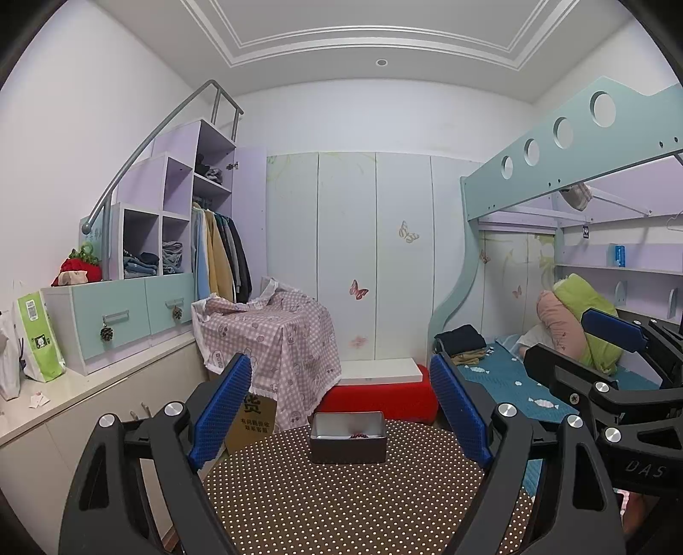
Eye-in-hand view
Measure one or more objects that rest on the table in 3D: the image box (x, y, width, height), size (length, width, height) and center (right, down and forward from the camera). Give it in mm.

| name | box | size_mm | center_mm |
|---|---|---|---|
| open gray box | [309, 412, 78, 52] | [158, 95, 68] | [15, 326, 464] |

